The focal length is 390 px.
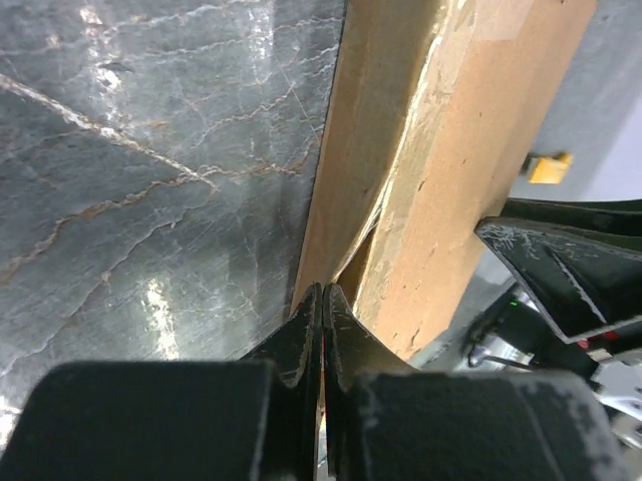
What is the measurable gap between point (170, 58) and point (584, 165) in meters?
0.592

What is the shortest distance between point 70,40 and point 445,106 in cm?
10.0

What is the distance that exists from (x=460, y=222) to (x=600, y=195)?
2.162 ft

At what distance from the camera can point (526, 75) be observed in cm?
15.8

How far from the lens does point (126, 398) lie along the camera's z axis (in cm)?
3.2

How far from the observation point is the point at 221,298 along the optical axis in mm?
143

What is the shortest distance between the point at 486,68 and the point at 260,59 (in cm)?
7.6

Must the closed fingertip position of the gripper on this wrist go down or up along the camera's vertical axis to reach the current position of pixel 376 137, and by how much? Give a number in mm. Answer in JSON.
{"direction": "up", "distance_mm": 51}

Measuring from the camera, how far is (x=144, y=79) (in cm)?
8.8

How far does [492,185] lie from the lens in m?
0.199

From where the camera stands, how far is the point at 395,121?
0.373ft

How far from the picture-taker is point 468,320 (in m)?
0.487

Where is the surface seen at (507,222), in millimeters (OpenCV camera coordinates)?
(96, -10, 210)

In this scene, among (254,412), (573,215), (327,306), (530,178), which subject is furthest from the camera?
(530,178)

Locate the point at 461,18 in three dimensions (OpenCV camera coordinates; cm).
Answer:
(3.7, -6.1, 10.6)

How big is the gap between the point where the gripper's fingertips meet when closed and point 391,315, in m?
0.050

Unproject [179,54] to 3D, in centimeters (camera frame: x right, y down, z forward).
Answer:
(-3.5, -4.4, 9.1)

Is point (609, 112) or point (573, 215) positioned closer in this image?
point (573, 215)

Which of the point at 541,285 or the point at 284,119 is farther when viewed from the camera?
the point at 541,285

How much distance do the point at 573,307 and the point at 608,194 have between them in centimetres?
60.5

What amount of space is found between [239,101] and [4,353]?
0.088 m

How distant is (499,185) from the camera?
0.206 meters

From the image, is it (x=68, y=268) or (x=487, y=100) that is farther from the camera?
(x=487, y=100)

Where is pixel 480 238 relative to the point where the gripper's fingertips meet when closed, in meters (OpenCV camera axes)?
(0.089, -0.021, 0.072)

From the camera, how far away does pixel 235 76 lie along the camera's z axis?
0.104m

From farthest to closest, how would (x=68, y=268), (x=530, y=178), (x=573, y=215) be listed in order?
1. (x=530, y=178)
2. (x=573, y=215)
3. (x=68, y=268)

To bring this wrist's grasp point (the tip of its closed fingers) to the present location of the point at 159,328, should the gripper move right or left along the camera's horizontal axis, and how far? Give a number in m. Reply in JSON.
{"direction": "left", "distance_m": 0.053}
